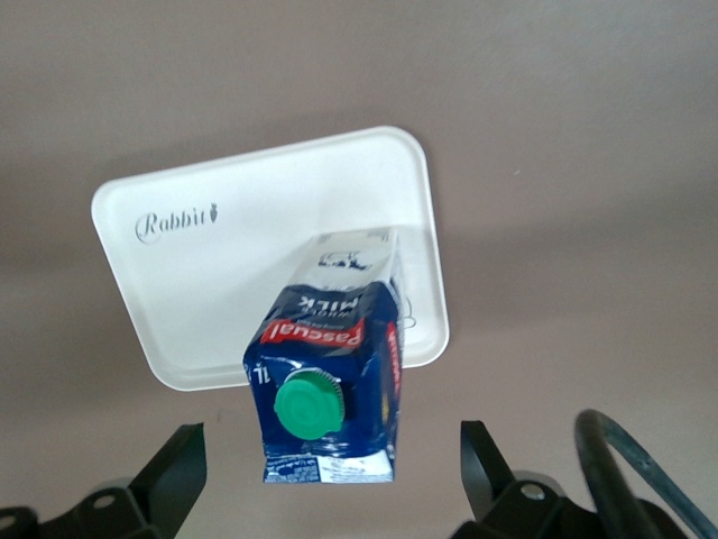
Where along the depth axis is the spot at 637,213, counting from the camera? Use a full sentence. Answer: The spot at 637,213 sits 35.3 cm from the camera.
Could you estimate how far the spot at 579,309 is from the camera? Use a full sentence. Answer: The spot at 579,309 has a depth from the camera of 38.6 cm.
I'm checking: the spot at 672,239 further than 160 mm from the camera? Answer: Yes
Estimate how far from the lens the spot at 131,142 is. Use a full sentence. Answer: The spot at 131,142 appears at a camera distance of 38.1 cm.
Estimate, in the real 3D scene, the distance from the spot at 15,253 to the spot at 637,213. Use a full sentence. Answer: The 3D distance between the spot at 15,253 and the spot at 637,213 comes to 58.0 cm.
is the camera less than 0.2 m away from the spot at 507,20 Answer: No
